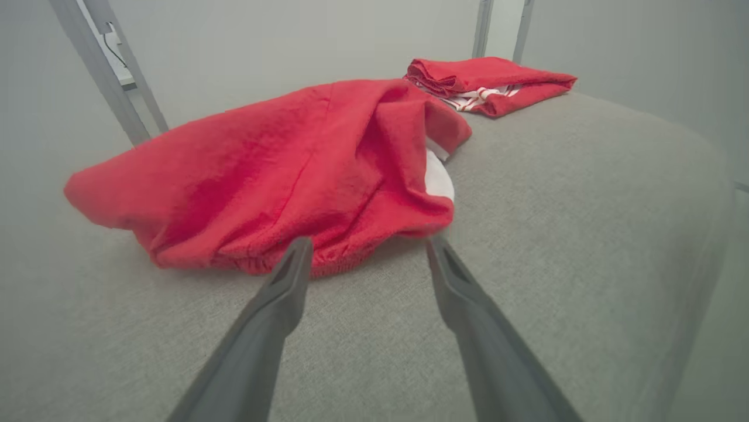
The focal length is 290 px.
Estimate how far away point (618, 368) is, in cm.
14.1
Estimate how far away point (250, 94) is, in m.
0.634
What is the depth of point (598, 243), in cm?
20.1
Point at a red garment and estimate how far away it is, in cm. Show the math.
Location: (495, 80)
Opposite edges: (406, 72), (551, 97)
Apparent size = √((551 − 406)² + (97 − 72)²) = 147 px
Physical size ≈ 21.2 cm
Distance from the camera = focal length × physical size / apparent size = 290 × 21.2 / 147 = 41.8 cm
